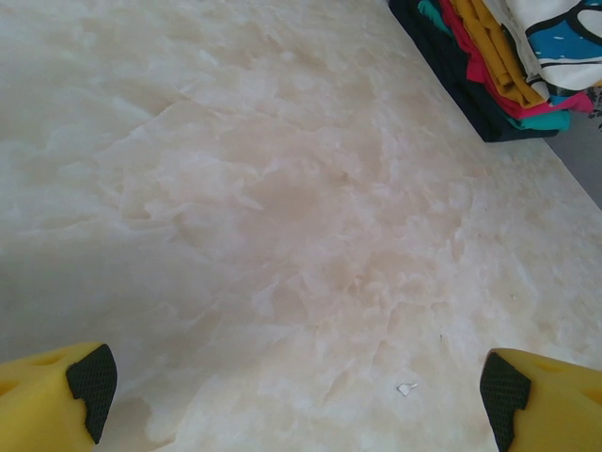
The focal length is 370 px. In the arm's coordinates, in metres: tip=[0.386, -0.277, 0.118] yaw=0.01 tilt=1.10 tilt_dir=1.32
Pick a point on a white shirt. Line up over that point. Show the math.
White shirt: pixel (564, 28)
Going straight down, the gripper lands at: (198, 410)
Error right in the picture ≈ 0.270 m
Error up in the picture ≈ 0.334 m
Picture right, in the arm's axes = (cos(yaw), sin(yaw)) = (cos(0.01), sin(0.01)) = (1.000, 0.010)
Picture up, in the arm's axes = (-sin(yaw), cos(yaw)) = (-0.010, 1.000)
Move = error right * picture right + error up * picture up = 0.270 * (1.000, 0.010) + 0.334 * (-0.010, 1.000) = (0.267, 0.337) m
Goal = tip + move = (0.386, -0.277) + (0.267, 0.337) = (0.653, 0.060) m
Length of the move = sqrt(0.267^2 + 0.337^2) = 0.430 m
Already lined up (within 0.02 m)? 0.430 >= 0.02, so no
